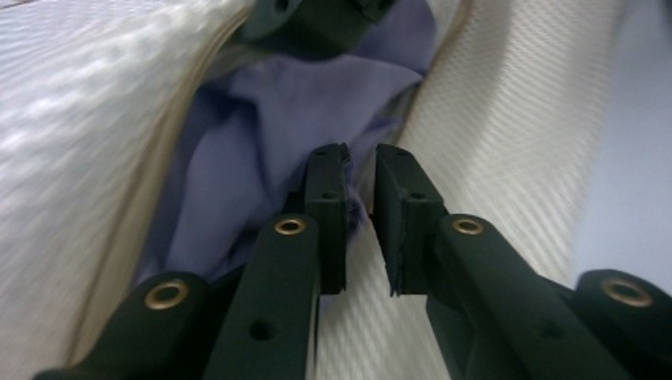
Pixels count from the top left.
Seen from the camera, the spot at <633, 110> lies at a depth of 6 inches.
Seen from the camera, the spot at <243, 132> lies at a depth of 4 inches.
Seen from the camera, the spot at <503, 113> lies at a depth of 6 inches.
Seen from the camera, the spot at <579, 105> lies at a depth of 6 inches.
